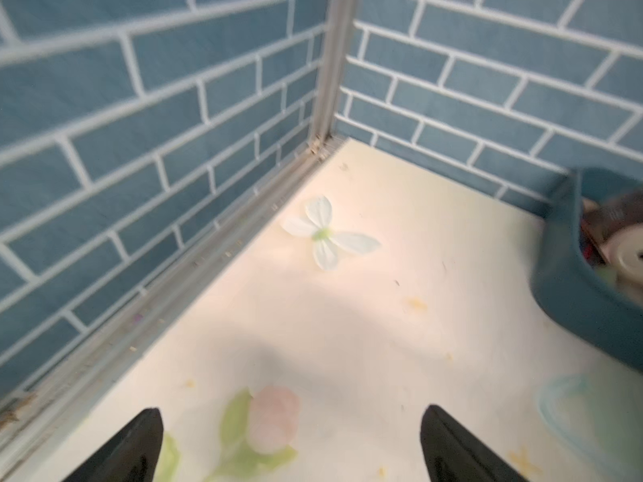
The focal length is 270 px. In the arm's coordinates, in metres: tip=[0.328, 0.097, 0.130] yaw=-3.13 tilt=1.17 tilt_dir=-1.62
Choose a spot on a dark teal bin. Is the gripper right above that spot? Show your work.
Dark teal bin: at (608, 310)
Going straight down, the gripper lands at: (266, 455)
Gap right in the picture ≈ 0.288 m
Gap up in the picture ≈ 0.095 m
Picture right, in the arm's axes = (cos(yaw), sin(yaw)) = (cos(-3.13), sin(-3.13)) = (-1.000, -0.012)
Picture up, in the arm's axes = (-sin(yaw), cos(yaw)) = (0.012, -1.000)
Move = gap right × picture right + gap up × picture up = 0.288 × (-1.000, -0.012) + 0.095 × (0.012, -1.000) = (-0.287, -0.098) m
Target = tip + move = (0.328, 0.097) + (-0.287, -0.098) = (0.041, -0.001) m
Distance to move = √((-0.287)² + (-0.098)²) = 0.303 m
Lined up (within 0.02 m)? 0.303 ≥ 0.02, so no
